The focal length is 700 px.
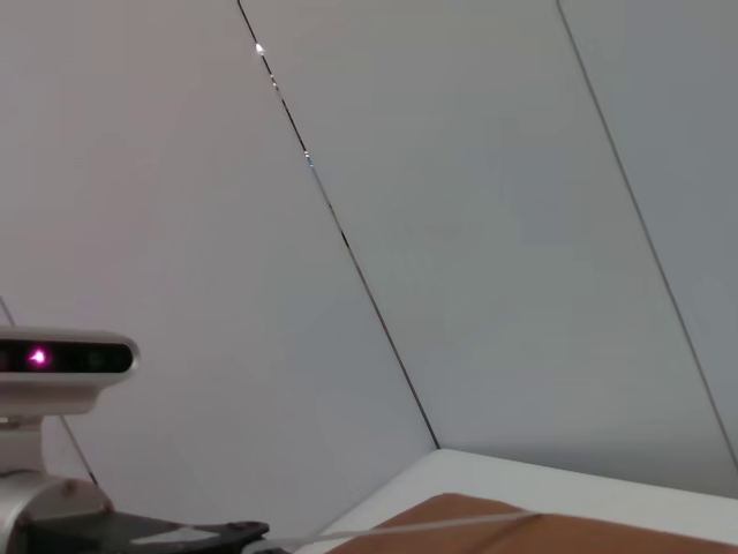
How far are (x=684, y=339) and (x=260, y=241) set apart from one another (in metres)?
0.528

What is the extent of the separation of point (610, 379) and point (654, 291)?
0.120 meters

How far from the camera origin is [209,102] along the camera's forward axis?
90.5cm

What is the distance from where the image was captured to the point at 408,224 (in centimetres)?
88.9

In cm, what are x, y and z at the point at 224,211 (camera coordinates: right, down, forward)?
(-19.9, -8.7, 91.2)

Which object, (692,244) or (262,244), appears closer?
(692,244)

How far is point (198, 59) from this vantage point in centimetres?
90.0

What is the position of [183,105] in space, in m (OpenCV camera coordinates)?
(-0.245, -0.220, 0.894)

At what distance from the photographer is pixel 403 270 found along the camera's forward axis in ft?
3.035

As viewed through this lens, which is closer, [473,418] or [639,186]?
[639,186]

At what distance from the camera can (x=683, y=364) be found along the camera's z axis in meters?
0.683

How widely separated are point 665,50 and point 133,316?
2.162ft

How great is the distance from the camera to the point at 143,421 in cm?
87.8

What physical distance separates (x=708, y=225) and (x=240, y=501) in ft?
2.143

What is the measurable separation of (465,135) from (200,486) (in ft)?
1.804

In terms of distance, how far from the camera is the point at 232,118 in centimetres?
91.5

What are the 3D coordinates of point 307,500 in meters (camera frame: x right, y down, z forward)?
(-0.095, 0.301, 0.952)

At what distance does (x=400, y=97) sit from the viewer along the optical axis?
82.6 centimetres

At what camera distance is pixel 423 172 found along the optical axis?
2.755ft

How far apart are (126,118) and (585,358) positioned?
2.024 feet
